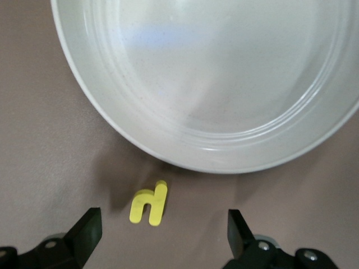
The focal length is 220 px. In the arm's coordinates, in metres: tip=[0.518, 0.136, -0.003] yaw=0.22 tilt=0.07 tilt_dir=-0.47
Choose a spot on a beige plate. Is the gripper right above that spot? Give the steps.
Beige plate: at (224, 83)
Going straight down, the gripper lands at: (166, 210)
Gap right in the image ~ 0.042 m
Gap up in the image ~ 0.096 m
Image right, in the arm's axes = (cos(yaw), sin(yaw)) = (cos(0.22), sin(0.22)) = (0.976, 0.218)
Image up, in the arm's axes = (-sin(yaw), cos(yaw)) = (-0.218, 0.976)
Move = gap right * image right + gap up * image up = 0.042 * (0.976, 0.218) + 0.096 * (-0.218, 0.976) = (0.020, 0.103) m
New position = tip + move = (0.518, 0.136) + (0.020, 0.103) = (0.538, 0.239) m
Length of the move = sqrt(0.020**2 + 0.103**2) = 0.105 m
Lined up (within 0.02 m)? 0.105 >= 0.02, so no
